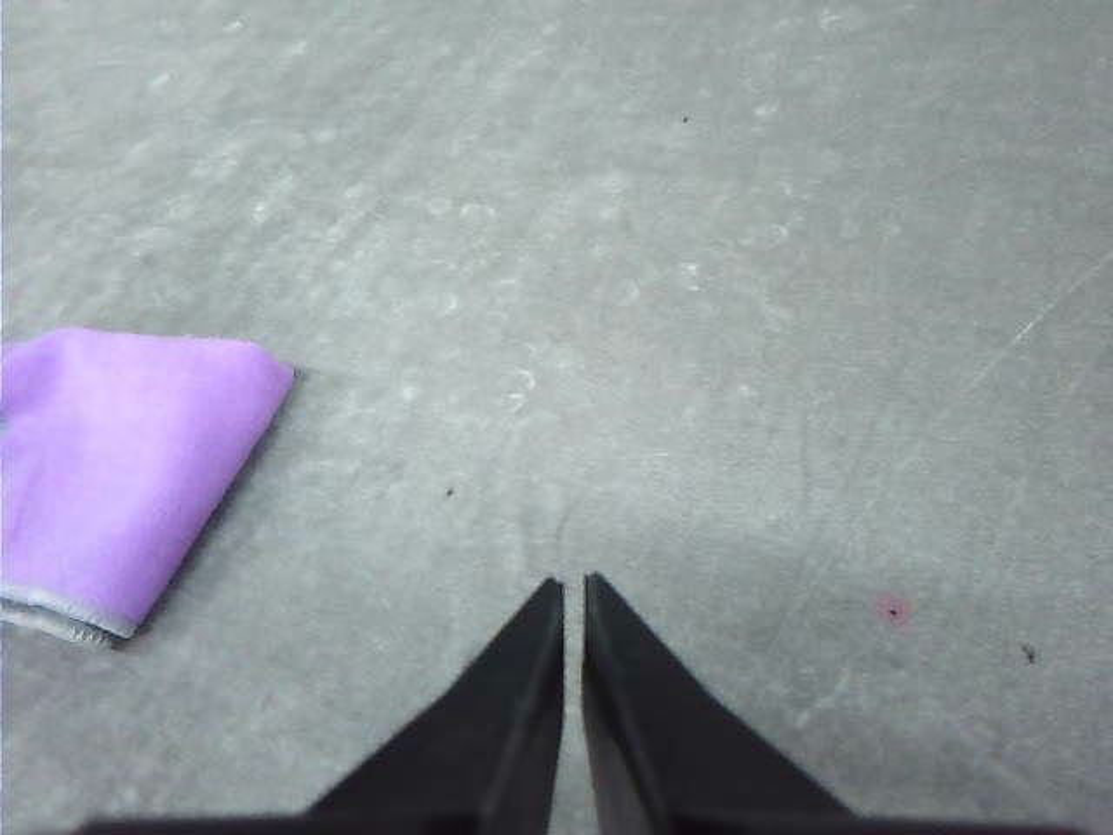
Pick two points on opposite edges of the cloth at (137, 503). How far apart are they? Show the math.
Real span ≈ 12.2 cm
Opposite edges: (128, 635), (150, 336)
Span in the image = √((150 − 128)² + (635 − 336)²) = 300 px
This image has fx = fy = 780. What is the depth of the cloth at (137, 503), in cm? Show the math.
Distance from the camera = focal length × real span / span in the image = 780 × 12.2 / 300 = 31.7 cm
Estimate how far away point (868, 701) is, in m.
0.227
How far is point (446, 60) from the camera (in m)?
0.495
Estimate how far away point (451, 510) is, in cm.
29.3
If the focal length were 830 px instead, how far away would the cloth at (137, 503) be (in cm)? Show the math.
Distance from the camera = focal length × real span / span in the image = 830 × 12.2 / 300 = 33.8 cm
